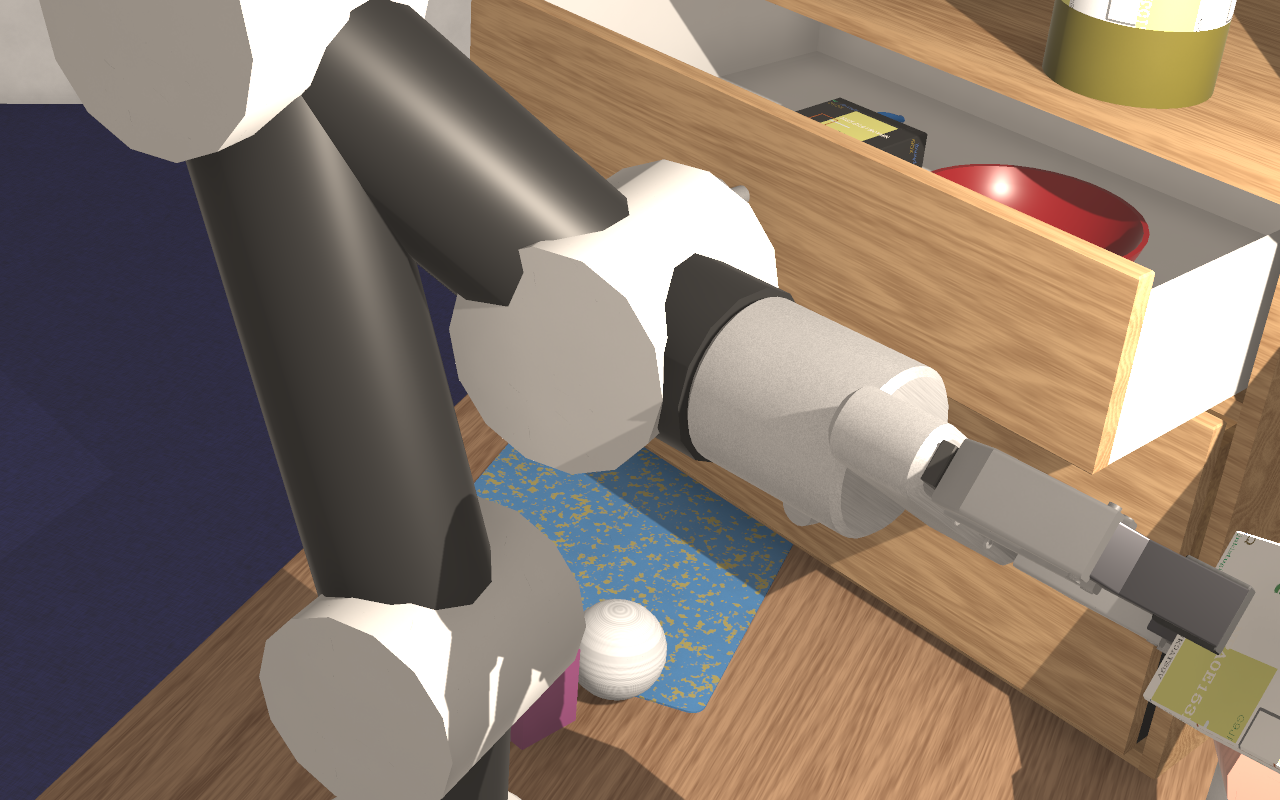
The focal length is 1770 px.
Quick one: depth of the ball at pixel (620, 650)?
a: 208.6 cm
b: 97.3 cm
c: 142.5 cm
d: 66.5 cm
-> b
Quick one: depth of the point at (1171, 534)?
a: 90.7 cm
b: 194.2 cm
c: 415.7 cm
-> a
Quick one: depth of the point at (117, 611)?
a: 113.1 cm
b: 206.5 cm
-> b
